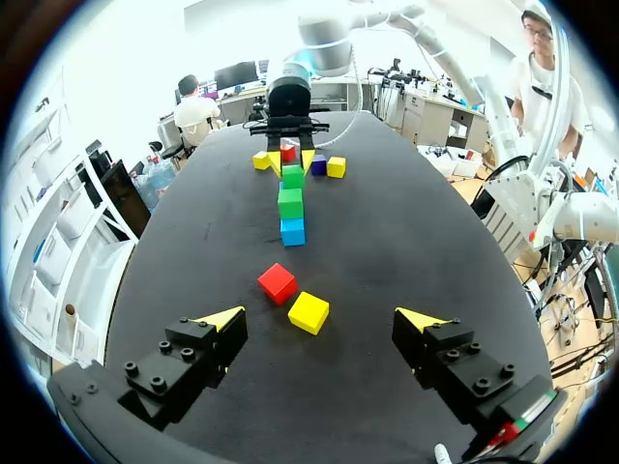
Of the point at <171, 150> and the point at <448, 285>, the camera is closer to the point at <448, 285>.
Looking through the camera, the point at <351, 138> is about 21 inches away.
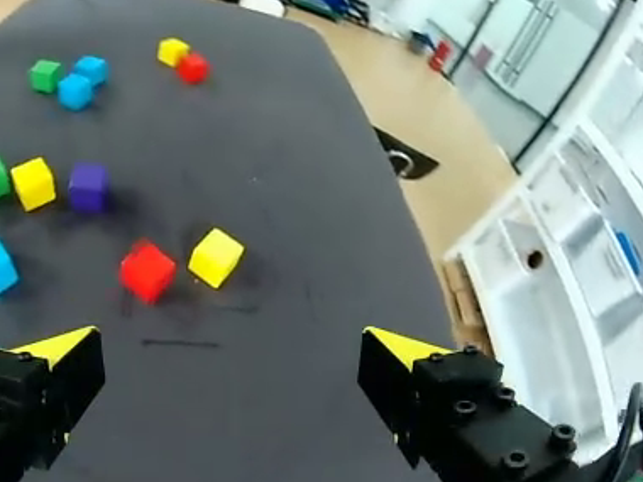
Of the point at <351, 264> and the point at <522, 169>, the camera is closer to the point at <351, 264>.
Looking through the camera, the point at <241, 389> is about 10 inches away.
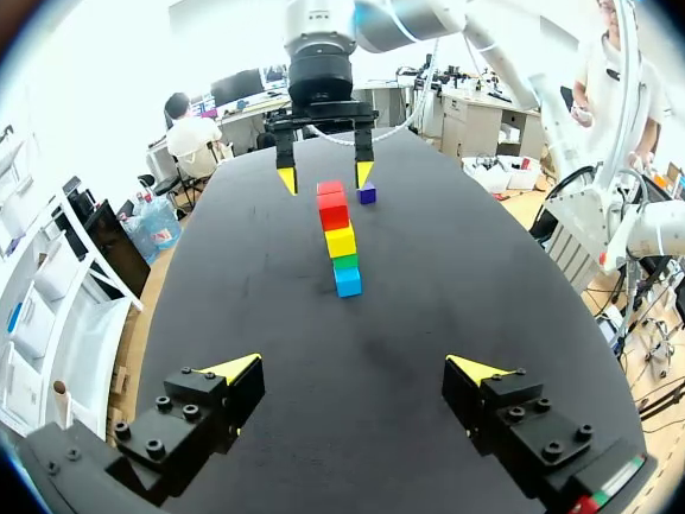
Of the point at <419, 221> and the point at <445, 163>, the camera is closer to the point at <419, 221>.
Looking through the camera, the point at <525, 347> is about 9 inches away.
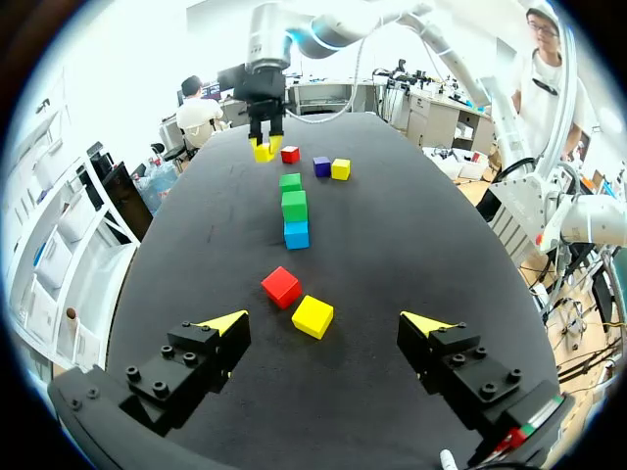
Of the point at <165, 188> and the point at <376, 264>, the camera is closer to the point at <376, 264>.
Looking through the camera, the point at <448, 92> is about 78 inches away.
